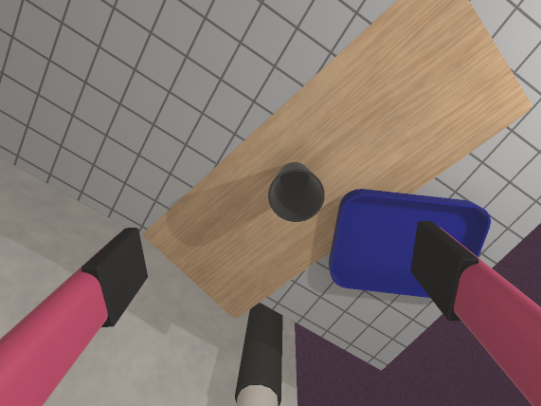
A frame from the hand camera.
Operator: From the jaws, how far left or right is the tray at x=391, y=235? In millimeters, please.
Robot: 182 mm to the right.
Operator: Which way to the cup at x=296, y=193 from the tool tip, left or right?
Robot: Right.
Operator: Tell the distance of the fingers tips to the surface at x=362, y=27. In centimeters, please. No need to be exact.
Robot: 35 cm.
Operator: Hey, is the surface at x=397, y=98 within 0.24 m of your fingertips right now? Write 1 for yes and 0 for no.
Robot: 0
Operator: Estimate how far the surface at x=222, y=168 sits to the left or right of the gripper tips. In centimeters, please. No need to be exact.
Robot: 8 cm to the left.
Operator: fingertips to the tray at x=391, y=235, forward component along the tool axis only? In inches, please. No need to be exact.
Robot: 12 in.
